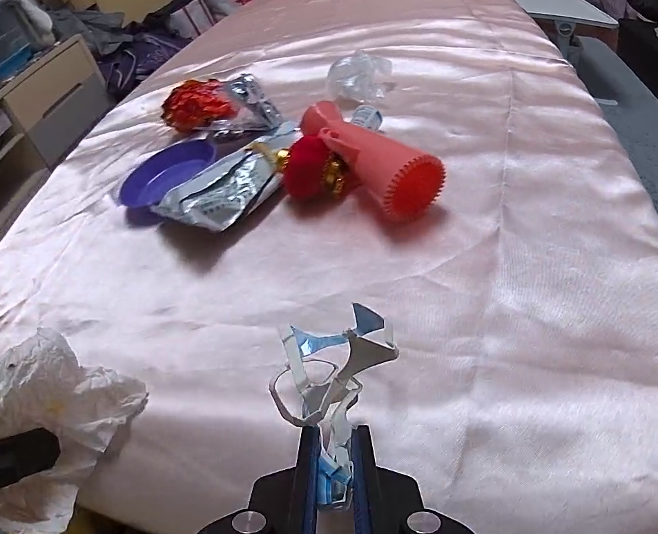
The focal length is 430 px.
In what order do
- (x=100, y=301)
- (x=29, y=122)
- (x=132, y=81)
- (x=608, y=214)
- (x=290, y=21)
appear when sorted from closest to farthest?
(x=608, y=214), (x=100, y=301), (x=290, y=21), (x=29, y=122), (x=132, y=81)

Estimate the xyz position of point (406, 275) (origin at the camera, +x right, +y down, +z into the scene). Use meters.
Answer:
(0.034, 0.003, 0.188)

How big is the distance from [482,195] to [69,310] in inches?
9.88

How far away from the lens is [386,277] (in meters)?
0.190

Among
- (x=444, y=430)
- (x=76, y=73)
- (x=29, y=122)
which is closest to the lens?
(x=444, y=430)

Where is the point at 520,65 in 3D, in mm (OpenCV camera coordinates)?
(166, -185, 320)

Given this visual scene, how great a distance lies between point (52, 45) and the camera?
4.413 feet

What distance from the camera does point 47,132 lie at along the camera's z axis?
133.2 cm

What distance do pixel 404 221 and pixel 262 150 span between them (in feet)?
0.320

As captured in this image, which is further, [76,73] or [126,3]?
[126,3]

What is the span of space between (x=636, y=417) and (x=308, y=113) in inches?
8.85

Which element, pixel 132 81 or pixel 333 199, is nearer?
pixel 333 199

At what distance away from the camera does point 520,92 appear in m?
0.286

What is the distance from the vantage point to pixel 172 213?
8.89 inches

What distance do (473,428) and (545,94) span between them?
26.9 centimetres

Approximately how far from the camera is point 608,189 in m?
0.201

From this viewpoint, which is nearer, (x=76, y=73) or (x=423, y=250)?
(x=423, y=250)

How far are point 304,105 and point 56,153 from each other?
60.29 inches

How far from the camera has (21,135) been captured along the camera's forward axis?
1.232 m

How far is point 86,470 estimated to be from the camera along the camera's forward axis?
14.5 centimetres

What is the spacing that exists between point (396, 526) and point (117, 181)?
13.62 inches

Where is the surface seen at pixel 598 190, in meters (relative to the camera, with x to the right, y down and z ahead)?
(0.149, -0.049, 0.201)

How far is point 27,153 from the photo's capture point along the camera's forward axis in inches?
51.28
